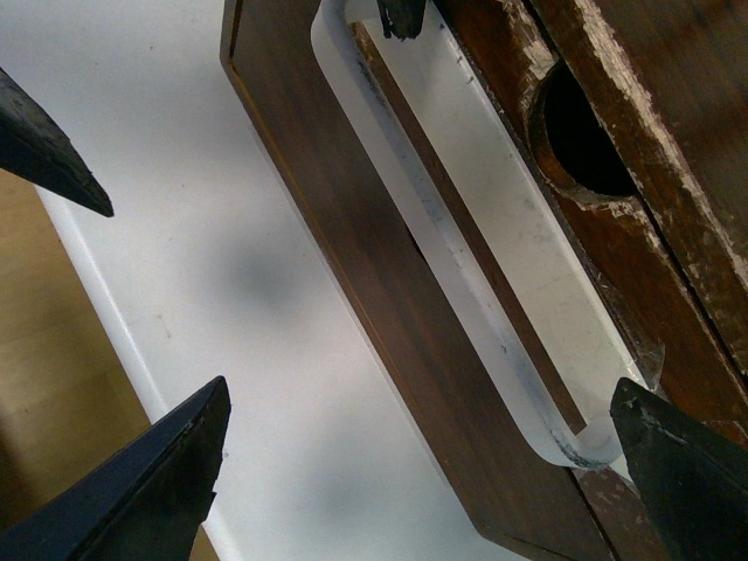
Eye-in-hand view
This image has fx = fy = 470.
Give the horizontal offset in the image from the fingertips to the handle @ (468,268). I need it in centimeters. right: 1.9
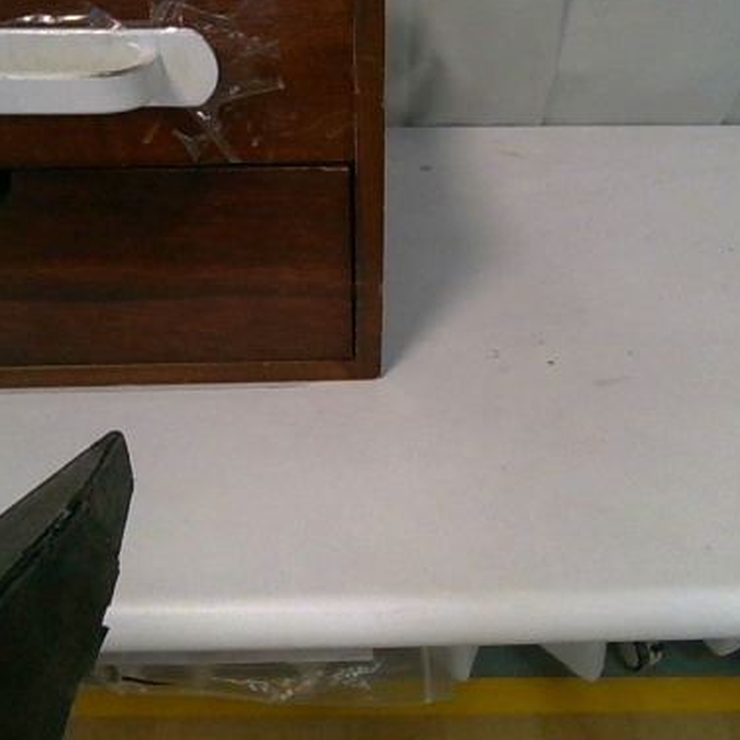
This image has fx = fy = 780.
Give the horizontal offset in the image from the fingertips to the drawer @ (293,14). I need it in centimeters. left: 3.9
